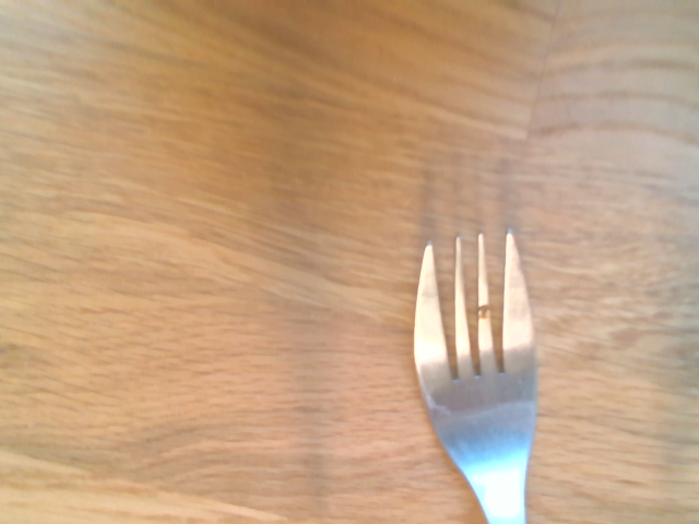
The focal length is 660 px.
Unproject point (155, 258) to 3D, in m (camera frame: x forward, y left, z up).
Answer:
(0.160, 0.047, -0.001)

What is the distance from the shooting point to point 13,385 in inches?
6.33

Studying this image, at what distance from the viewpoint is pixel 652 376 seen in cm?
16.8

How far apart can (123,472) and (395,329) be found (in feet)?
0.246

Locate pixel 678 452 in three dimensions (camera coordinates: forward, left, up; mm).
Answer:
(170, -84, -50)

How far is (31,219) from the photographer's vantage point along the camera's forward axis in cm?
15.8

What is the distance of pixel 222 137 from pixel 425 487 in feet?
0.329

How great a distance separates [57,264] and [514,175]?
112mm

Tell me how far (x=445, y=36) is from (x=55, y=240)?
104 mm

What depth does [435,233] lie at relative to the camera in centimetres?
16.1

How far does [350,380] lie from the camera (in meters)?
0.164

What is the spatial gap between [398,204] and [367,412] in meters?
0.052

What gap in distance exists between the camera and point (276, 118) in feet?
0.520

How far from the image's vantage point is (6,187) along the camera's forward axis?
0.158m

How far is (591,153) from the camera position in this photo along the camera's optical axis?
0.528 ft

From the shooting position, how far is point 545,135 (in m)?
0.160

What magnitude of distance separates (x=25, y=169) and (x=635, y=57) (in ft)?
0.482

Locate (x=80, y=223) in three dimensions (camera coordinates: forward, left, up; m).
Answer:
(0.159, 0.064, 0.008)
